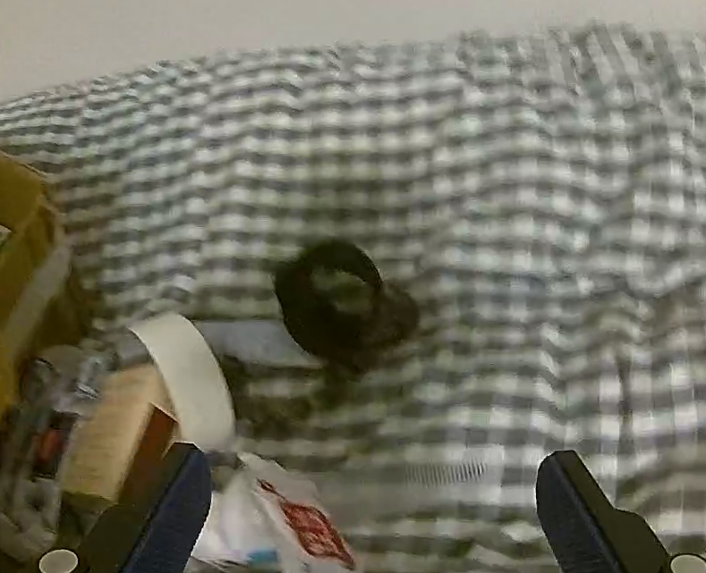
[INFO] distance camera to the point at <564, 301>: 28.4 cm
[INFO] depth at the point at <296, 481>: 25.4 cm
[INFO] the point at <22, 99> distance from lens: 44.0 cm
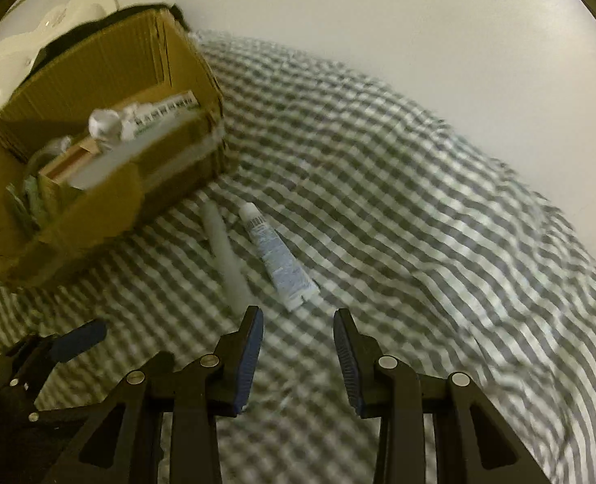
[INFO] distance camera to the point at <376, 410>: 6.4 cm
[INFO] depth at the point at <400, 92>: 24.7 cm
[INFO] the point at <194, 273> distance from lens: 23.1 cm
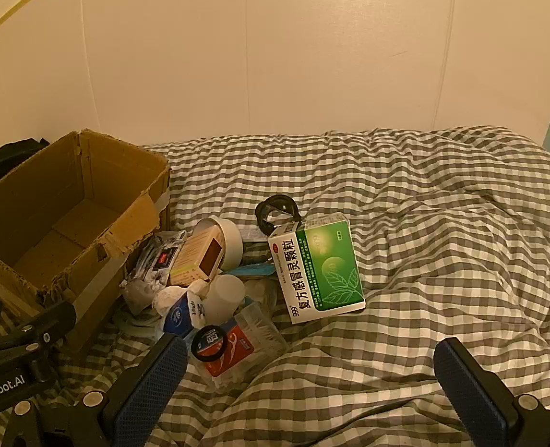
[INFO] distance camera to the point at <442, 295>: 25.3 cm
[INFO] depth at the point at <279, 201>: 42.9 cm
[INFO] the point at <131, 297> distance from lens: 32.2 cm
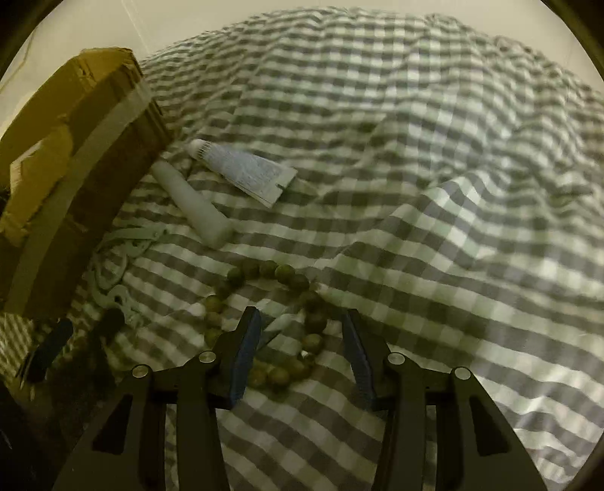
[INFO] distance camera to the point at <318, 104>: 16.7 cm
[INFO] depth at the point at <340, 113>: 16.2 cm
[INFO] the point at <245, 269> distance from lens: 14.4 cm
